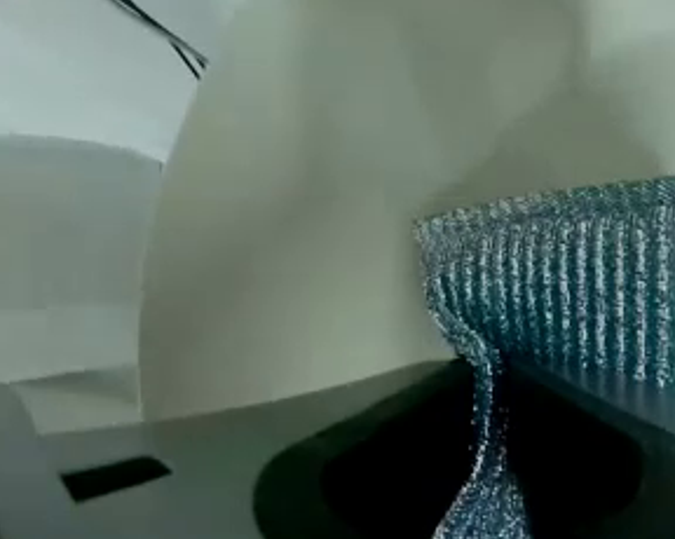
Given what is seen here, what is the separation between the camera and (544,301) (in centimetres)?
9.1

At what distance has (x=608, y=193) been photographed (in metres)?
0.08

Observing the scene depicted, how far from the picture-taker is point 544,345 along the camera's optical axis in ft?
0.31

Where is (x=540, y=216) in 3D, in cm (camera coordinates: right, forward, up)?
(5.7, 9.0, 1.4)

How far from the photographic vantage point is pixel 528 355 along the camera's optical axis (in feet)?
0.32

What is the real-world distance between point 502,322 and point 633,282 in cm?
4.1

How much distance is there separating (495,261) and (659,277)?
0.05 metres

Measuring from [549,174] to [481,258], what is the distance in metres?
0.03

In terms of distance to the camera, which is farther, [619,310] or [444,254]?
[444,254]

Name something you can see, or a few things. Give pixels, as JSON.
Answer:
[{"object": "blue-silver mesh scrubber", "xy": [577, 287]}]

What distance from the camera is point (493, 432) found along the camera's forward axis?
0.10m

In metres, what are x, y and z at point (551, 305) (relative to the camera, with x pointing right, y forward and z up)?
(0.059, 0.090, -0.013)

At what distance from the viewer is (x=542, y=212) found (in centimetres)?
8.9

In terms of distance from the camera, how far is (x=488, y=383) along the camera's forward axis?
10.0cm

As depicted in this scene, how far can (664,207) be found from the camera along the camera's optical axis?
0.07m

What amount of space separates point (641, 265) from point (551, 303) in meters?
0.03
